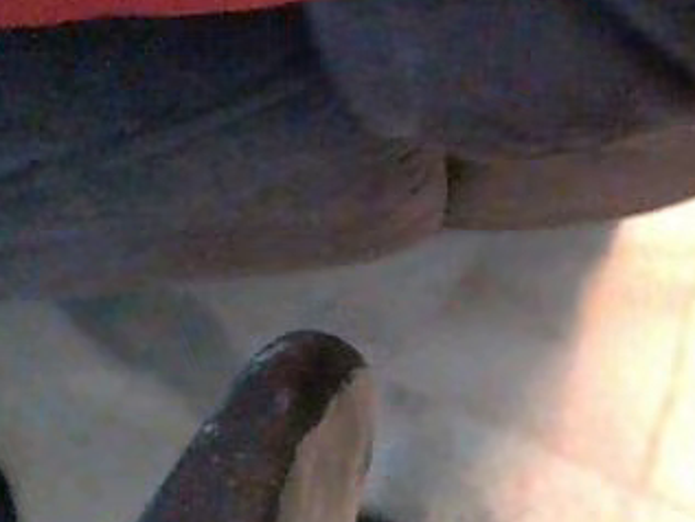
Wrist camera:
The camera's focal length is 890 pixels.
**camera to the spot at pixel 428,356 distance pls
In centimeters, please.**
65.8 cm

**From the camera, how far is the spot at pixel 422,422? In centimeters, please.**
64.9 cm

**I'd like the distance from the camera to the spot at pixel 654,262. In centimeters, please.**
64.3 cm

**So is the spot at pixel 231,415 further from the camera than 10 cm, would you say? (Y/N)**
N

